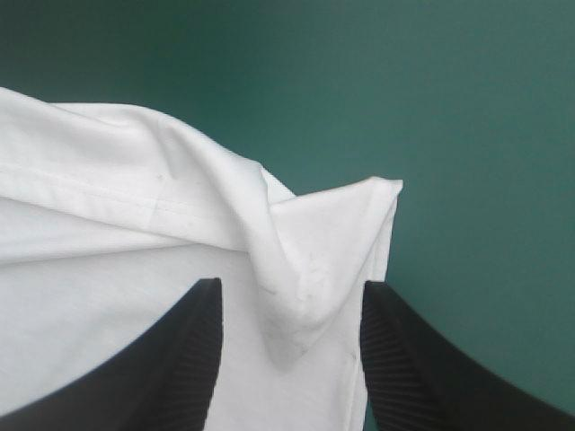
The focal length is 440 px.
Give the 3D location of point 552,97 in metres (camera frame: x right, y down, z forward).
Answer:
(0.145, -0.053, 0.245)

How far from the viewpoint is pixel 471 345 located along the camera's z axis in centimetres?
23.6

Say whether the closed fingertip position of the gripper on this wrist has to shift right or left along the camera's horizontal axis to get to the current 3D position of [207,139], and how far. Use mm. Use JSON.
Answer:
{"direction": "left", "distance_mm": 45}

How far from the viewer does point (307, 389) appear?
0.244 meters

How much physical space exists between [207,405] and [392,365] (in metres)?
0.046

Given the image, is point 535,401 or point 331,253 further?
point 331,253

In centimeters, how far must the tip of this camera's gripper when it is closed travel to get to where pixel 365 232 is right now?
12.0

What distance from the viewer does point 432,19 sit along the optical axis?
0.853 feet

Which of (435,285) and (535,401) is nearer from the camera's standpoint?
(535,401)

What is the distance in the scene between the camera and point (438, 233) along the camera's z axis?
0.802 ft

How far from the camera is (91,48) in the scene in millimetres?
286

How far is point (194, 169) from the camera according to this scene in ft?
0.820

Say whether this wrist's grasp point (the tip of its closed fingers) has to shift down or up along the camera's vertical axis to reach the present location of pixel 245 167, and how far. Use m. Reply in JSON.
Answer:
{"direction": "up", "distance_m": 0.047}

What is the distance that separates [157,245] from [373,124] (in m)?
0.142

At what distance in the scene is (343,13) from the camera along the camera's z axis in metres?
0.267

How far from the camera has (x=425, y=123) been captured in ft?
0.829

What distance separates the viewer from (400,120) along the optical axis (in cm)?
25.5

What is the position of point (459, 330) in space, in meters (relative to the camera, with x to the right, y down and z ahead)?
(0.092, 0.072, 0.238)

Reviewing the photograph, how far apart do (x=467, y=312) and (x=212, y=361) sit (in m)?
0.174

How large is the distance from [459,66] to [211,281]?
205mm

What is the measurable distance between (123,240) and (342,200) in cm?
12.5

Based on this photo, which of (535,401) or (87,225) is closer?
(535,401)

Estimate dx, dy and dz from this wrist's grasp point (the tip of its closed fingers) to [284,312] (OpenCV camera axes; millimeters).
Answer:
(-2, 30, 112)

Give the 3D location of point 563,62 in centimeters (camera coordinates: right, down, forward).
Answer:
(15.2, -7.3, 24.6)

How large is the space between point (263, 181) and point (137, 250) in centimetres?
8.6
